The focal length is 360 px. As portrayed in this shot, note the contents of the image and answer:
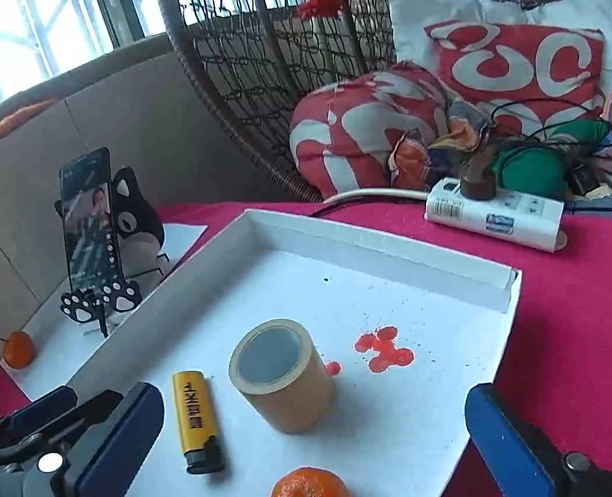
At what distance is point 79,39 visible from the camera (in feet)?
1.90

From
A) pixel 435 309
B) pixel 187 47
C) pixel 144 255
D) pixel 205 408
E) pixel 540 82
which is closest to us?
pixel 205 408

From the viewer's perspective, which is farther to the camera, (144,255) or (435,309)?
(144,255)

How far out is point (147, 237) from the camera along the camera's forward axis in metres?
0.38

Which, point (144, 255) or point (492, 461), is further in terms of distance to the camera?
point (144, 255)

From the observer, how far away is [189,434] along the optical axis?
0.20m

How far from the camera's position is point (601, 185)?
0.36 meters

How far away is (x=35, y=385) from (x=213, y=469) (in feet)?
0.87

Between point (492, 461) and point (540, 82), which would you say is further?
point (540, 82)

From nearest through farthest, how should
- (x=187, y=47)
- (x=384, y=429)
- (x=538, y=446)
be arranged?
(x=538, y=446)
(x=384, y=429)
(x=187, y=47)

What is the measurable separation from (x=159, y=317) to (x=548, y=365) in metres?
0.30

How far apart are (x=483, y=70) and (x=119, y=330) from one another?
27.60 inches

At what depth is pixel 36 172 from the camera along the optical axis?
394mm

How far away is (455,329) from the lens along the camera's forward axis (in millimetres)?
228

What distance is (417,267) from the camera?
259mm

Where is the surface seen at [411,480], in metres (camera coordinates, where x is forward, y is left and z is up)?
(0.157, -0.056, -0.122)

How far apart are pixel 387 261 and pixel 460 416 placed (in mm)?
131

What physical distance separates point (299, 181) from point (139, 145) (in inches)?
12.25

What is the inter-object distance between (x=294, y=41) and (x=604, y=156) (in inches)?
22.10

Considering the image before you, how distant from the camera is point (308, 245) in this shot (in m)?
0.32

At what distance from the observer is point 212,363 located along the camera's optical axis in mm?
260

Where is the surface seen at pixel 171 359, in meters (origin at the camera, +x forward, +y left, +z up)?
(0.273, 0.111, -0.090)

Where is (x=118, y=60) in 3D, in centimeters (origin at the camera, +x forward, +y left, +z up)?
(51.1, 32.7, 33.8)
